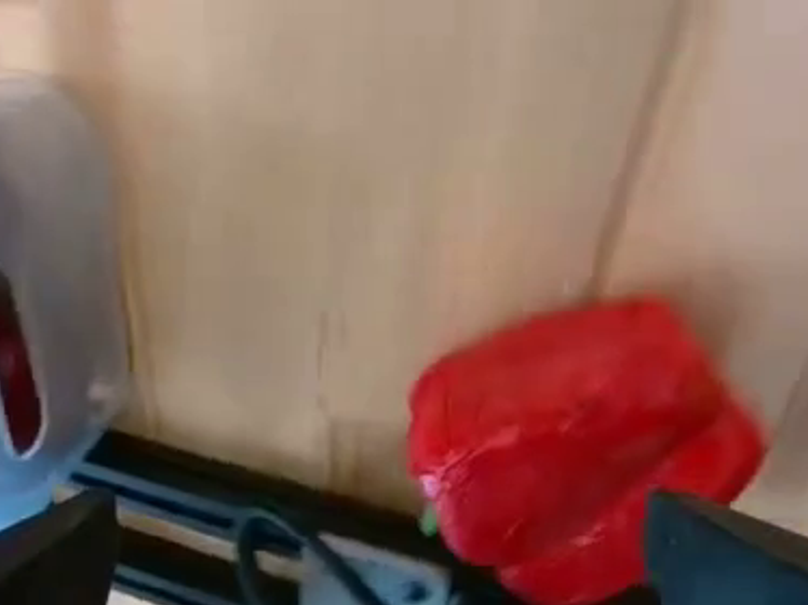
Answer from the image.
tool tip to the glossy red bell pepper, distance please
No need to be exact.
About 68 millimetres.
